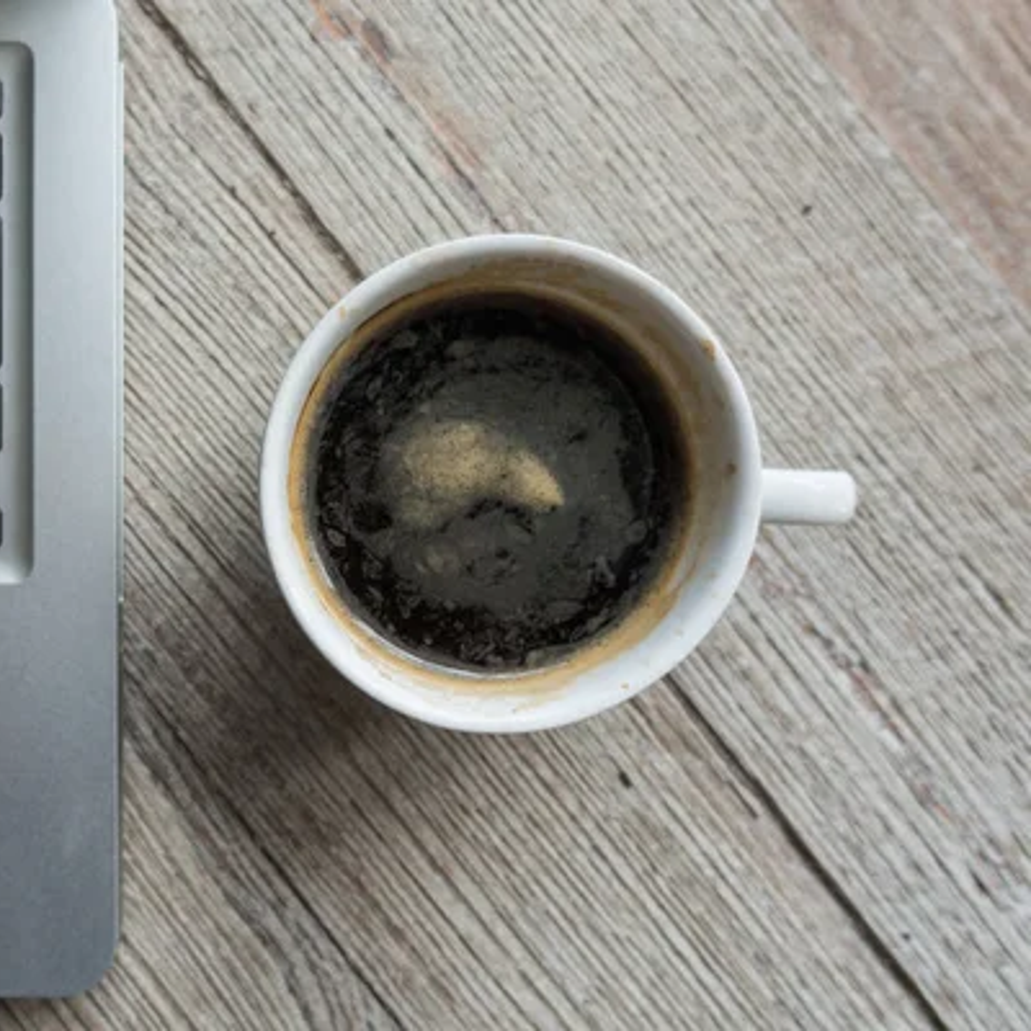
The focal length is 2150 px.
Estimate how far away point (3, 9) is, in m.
0.48
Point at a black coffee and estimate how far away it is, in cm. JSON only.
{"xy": [496, 483], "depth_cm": 47.5}
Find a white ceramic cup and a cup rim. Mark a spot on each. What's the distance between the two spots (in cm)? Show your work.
White ceramic cup: at (704, 524), depth ≈ 45.5 cm
Cup rim: at (349, 643), depth ≈ 44.4 cm
Difference across the image ≈ 8.0 cm
Depth difference = 45.5 - 44.4 = 1.1 cm
Total distance = √(difference across the image² + depth difference²) = √(8.0² + 1.1²) = 8.1 cm
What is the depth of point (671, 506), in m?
0.47
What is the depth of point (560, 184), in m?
0.51
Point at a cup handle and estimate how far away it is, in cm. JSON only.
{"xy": [808, 496], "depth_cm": 44.0}
